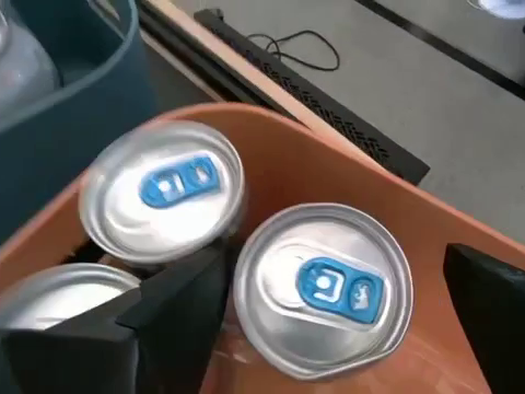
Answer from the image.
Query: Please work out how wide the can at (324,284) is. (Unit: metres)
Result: 0.049 m.
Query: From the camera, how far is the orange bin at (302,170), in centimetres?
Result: 16.3 cm.
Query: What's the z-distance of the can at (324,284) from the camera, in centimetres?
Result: 9.7 cm.
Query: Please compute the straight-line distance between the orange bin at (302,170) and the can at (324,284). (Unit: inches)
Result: 3.0 in.
